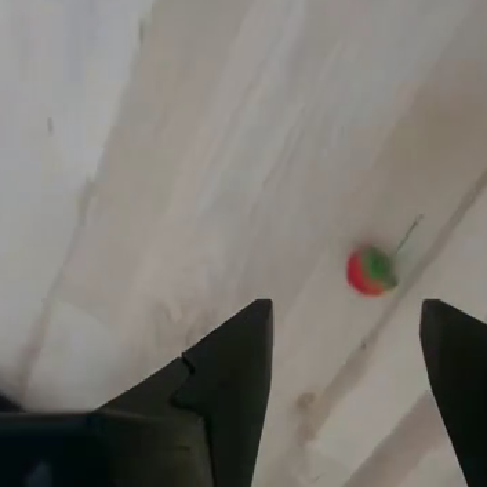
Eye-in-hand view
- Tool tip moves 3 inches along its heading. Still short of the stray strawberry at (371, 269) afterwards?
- yes
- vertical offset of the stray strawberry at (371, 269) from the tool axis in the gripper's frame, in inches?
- down by 1.4 inches
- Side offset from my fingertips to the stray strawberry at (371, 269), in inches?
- right by 0.8 inches
